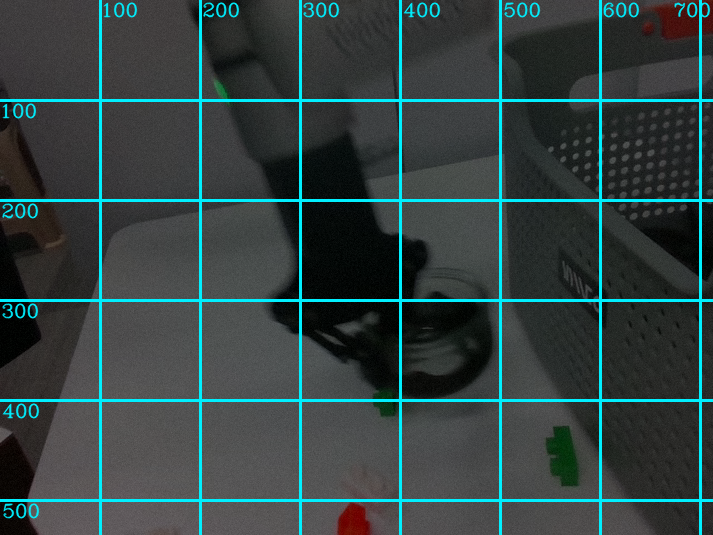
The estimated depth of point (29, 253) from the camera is 90.9 inches.
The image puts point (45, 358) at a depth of 71.4 inches.
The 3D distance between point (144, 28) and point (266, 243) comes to 9.4 inches.
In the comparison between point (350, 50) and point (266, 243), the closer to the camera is point (350, 50).
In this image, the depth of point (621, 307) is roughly 12.3 inches.
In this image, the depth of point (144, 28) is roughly 25.9 inches.
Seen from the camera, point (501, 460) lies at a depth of 15.5 inches.
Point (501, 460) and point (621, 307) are 5.1 inches apart.
